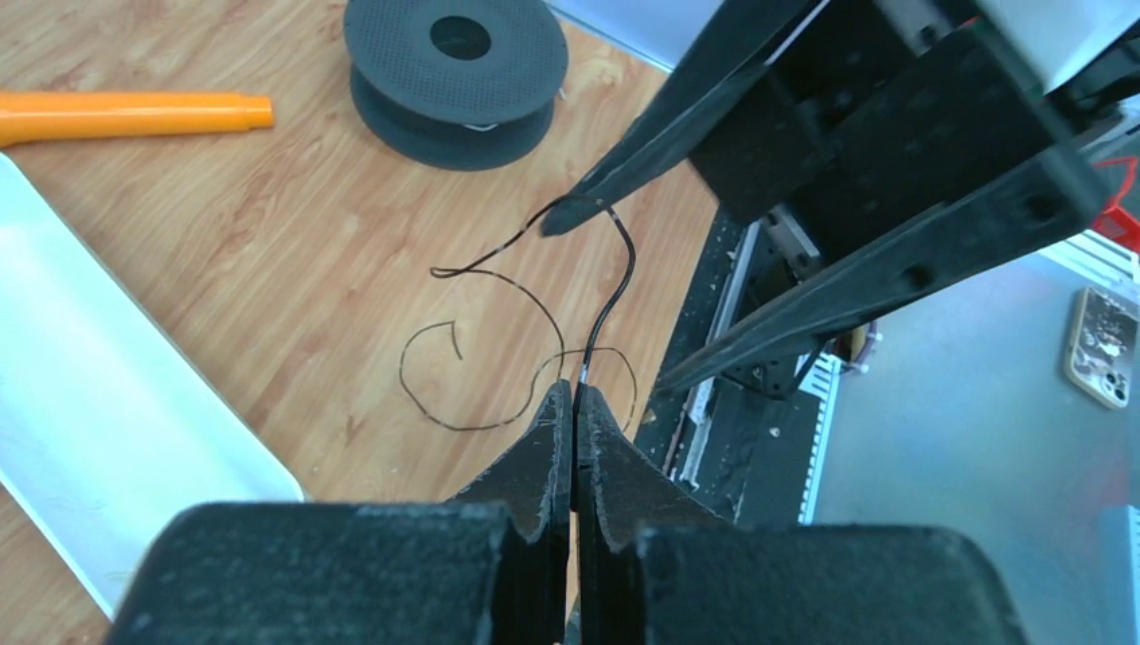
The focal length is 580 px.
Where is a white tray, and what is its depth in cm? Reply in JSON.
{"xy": [128, 446], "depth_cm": 38.6}
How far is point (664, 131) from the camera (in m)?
0.176
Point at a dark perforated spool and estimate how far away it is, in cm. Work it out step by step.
Pixel: (461, 61)
Edges: (351, 85), (559, 85)
Size in the image = 559 - 351 = 208 px
True size ≈ 19.7 cm
Distance = focal length · true size / size in the image = 580 · 19.7 / 208 = 54.9 cm
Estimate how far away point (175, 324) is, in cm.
42.6
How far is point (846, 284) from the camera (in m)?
0.167
